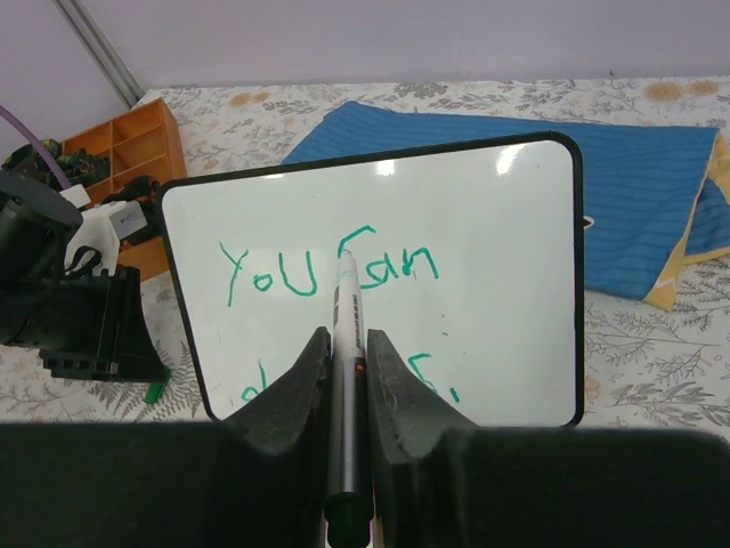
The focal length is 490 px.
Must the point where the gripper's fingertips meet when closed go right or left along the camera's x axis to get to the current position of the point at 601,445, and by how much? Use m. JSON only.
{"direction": "right", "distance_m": 0.020}

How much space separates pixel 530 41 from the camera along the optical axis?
62.8 centimetres

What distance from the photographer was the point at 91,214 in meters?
0.41

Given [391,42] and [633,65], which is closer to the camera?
[633,65]

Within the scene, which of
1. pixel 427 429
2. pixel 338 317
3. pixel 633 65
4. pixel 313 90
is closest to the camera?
pixel 427 429

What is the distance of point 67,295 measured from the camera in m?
0.37

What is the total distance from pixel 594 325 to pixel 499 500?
1.434 ft

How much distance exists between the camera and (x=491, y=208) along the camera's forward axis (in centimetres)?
31.8

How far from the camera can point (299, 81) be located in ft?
2.63

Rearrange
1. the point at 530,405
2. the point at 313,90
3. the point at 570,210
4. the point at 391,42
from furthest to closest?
the point at 313,90 > the point at 391,42 > the point at 530,405 > the point at 570,210

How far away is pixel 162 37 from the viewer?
32.34 inches

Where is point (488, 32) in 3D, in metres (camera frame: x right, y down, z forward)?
(0.158, -0.310, 0.636)

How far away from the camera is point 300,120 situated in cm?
73.0

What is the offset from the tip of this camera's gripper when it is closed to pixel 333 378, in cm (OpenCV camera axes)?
(-0.4, 0.5, -2.9)

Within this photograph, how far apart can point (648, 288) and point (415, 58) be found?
45.7cm

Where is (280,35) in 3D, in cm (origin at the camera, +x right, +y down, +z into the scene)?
(-12.9, -36.0, 74.4)

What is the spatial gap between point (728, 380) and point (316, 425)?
1.336ft

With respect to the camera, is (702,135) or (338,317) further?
(702,135)

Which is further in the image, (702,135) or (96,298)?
(702,135)

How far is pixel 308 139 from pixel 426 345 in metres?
0.39

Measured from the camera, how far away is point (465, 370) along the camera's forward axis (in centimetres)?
35.4

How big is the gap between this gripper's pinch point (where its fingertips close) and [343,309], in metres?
0.02

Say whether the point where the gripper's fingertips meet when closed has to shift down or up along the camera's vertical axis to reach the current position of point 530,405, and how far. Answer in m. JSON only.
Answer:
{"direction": "down", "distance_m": 0.074}

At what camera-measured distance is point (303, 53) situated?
0.76 meters

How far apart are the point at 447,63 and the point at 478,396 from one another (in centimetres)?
50.8

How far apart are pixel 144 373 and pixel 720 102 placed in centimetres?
66.8

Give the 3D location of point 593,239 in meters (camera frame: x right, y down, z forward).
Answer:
(0.209, -0.032, 0.454)
